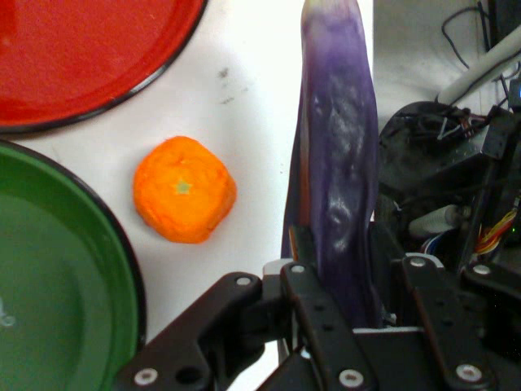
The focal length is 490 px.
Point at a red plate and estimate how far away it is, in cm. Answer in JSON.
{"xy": [73, 58], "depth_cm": 31.5}
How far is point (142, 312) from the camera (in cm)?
28.0
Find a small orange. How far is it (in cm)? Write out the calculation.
Position in the image: (183, 200)
Edges: (144, 158), (220, 223)
Size in the image = sqrt((220 - 144)**2 + (223 - 158)**2) = 100 px
True size ~ 5.6 cm
Depth = focal length * true size / size in the image = 490 * 5.6 / 100 = 27.4 cm
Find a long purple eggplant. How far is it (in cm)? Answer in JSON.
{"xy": [339, 163], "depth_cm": 18.2}
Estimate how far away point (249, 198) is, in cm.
32.1
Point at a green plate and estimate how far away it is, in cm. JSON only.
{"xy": [49, 286], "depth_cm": 29.2}
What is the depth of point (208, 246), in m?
0.312
